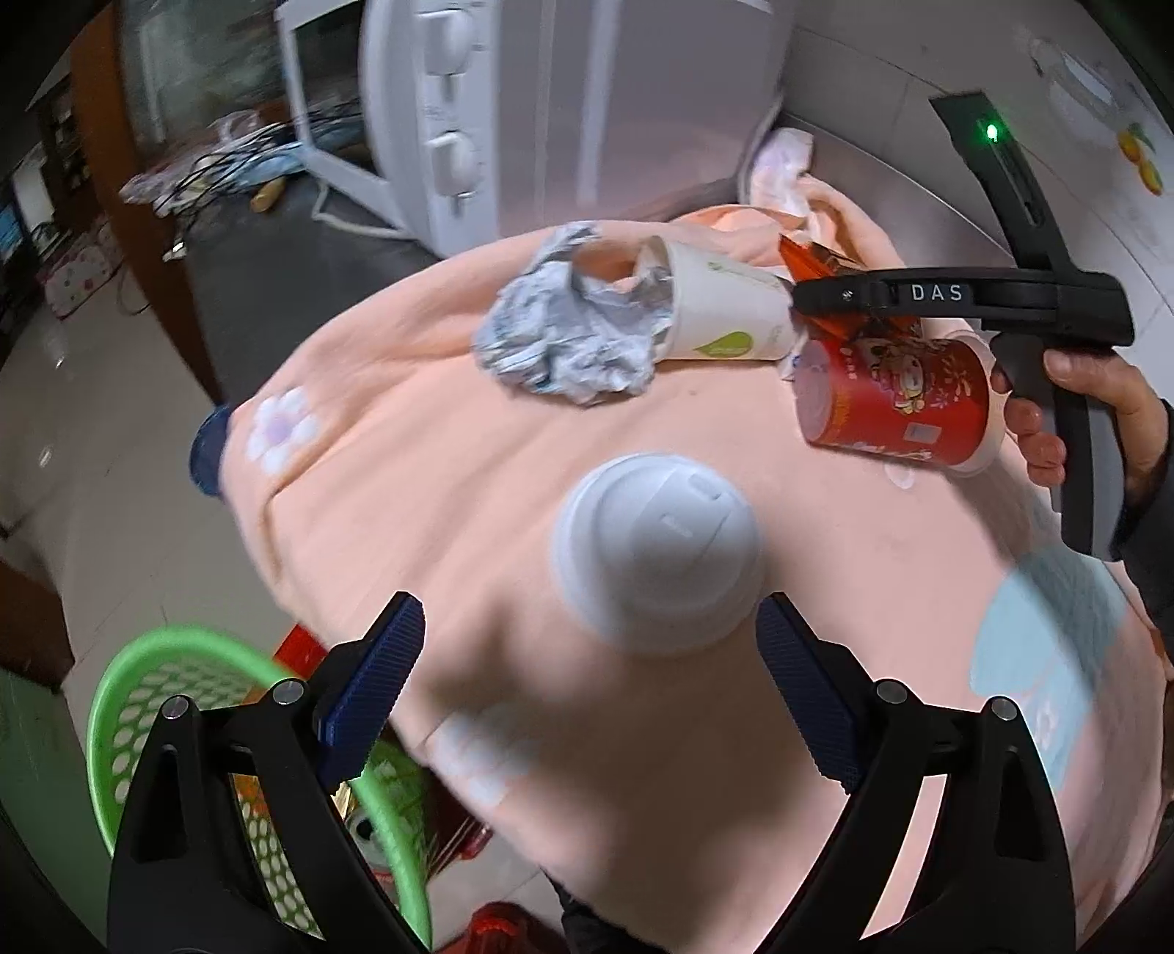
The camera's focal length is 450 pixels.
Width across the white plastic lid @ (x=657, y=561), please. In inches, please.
About 3.4 inches across.
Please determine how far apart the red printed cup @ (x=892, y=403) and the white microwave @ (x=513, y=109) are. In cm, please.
I get 22.9 centimetres.
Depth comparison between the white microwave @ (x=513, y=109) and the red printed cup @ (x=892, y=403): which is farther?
The red printed cup lies farther out.
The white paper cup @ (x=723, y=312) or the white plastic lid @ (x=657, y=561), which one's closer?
The white plastic lid is the nearer one.
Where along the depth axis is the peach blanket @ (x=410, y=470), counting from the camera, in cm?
Close to 19.6 centimetres.
